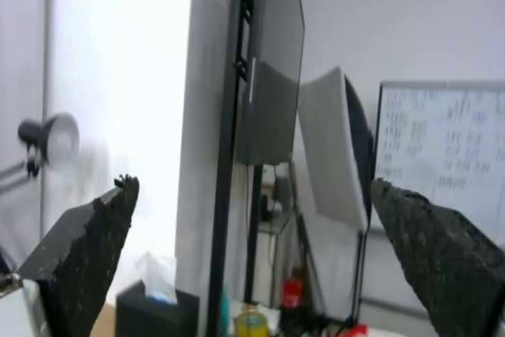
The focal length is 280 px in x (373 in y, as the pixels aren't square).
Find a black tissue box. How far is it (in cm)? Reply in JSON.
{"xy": [159, 326], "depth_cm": 74.6}
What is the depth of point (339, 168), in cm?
163.8
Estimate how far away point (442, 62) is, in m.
2.33
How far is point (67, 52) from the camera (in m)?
0.93
